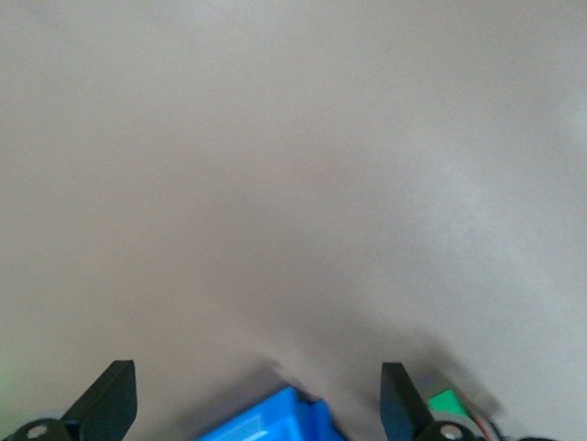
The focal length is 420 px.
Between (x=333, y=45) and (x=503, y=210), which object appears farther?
(x=503, y=210)

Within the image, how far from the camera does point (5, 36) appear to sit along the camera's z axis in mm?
398

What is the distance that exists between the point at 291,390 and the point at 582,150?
0.419m

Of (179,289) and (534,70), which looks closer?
(534,70)

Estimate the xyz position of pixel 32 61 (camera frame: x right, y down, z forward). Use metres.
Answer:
(-0.257, -0.156, 0.406)

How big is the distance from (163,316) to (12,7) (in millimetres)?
358

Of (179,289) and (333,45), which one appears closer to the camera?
(333,45)

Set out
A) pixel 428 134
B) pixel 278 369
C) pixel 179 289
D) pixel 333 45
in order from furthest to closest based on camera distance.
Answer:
pixel 278 369, pixel 179 289, pixel 428 134, pixel 333 45

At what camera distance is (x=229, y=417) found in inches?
22.54

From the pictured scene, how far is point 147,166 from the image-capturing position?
0.442 m

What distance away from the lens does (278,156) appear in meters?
0.435

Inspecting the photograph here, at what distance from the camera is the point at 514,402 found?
1.804ft

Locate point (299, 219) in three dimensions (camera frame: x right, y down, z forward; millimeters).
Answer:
(7, -1, 461)

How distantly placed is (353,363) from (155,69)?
1.357 ft

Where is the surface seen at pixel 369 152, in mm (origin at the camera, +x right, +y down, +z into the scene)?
(78, -69, 432)

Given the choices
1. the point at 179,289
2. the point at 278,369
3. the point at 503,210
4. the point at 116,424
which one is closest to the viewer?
the point at 116,424

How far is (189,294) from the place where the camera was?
1.640ft

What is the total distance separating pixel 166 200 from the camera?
0.456m

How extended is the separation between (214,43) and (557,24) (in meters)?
0.313

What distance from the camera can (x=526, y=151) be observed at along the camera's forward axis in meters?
0.428

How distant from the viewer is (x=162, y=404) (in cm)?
56.7

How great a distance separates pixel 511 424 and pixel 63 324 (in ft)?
1.997

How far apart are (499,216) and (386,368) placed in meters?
0.372
